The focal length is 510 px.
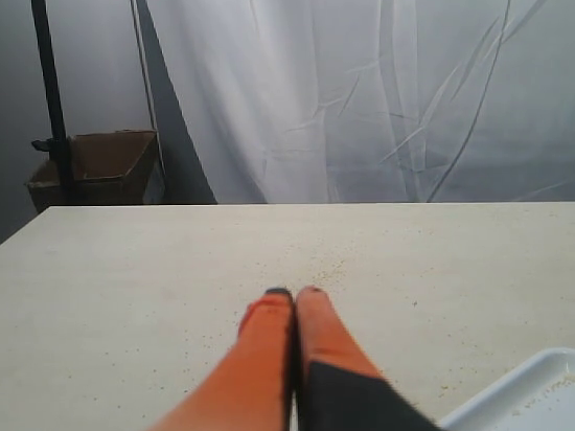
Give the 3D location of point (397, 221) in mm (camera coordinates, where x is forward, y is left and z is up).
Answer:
(674, -145, -7)

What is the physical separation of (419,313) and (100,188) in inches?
26.91

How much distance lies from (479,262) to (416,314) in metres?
0.127

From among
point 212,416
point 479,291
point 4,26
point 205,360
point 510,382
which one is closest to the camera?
point 212,416

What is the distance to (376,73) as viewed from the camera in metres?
0.842

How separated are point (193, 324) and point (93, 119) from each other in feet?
2.654

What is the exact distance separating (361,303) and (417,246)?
5.38 inches

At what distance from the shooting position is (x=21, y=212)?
1280mm

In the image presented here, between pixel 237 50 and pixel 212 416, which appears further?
pixel 237 50

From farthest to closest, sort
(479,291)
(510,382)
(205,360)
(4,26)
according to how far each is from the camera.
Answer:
1. (4,26)
2. (479,291)
3. (205,360)
4. (510,382)

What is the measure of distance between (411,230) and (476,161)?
0.303 m

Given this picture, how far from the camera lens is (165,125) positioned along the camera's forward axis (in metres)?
1.130

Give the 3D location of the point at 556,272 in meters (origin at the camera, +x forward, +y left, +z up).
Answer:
(0.544, -0.281, -0.059)

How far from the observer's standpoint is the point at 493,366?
1.394 feet

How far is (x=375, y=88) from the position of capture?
0.851m

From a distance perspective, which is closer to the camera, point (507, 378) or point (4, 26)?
point (507, 378)

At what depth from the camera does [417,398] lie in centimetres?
40.3

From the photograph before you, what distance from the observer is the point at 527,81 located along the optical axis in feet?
2.652

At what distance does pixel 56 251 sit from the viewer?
659 millimetres

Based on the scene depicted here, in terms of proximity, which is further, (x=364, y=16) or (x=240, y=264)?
(x=364, y=16)

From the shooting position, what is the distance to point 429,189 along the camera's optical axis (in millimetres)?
913

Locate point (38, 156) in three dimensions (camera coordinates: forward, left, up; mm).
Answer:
(1228, 591, 141)

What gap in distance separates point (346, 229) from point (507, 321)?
238mm
